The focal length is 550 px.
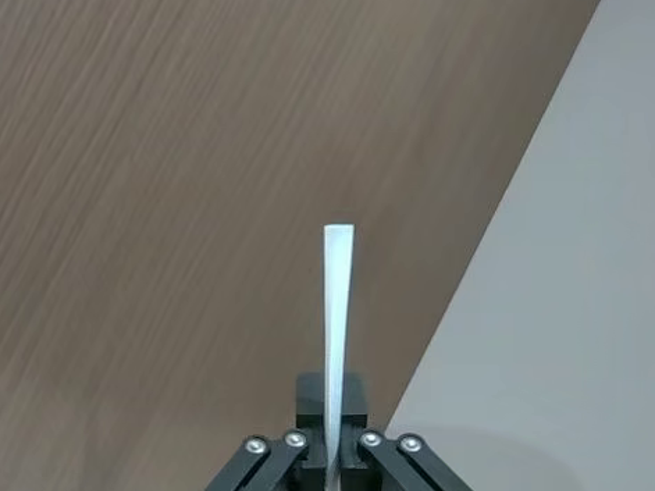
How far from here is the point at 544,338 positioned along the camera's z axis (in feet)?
2.09

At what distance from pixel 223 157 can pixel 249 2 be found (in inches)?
3.34

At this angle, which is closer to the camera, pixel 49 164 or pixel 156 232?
pixel 49 164

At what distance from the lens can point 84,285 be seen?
0.910 feet

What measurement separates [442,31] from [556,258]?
1.043ft

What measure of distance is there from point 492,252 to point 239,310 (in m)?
0.40

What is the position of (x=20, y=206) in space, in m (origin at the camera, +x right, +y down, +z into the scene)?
(-0.135, -0.017, 0.236)

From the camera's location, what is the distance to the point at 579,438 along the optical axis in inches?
23.67

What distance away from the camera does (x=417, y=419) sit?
69.6cm

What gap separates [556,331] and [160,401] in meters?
0.47

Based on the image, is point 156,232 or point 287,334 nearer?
point 156,232

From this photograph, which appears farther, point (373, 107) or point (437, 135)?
point (437, 135)

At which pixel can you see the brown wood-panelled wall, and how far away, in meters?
(74, 143), 0.245 meters

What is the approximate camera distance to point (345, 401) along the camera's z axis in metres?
0.16

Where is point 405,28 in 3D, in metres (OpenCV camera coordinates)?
(0.058, -0.161, 0.416)

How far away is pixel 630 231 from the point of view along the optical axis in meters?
0.61

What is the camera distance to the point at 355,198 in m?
0.45

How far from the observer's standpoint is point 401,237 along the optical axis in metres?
0.55
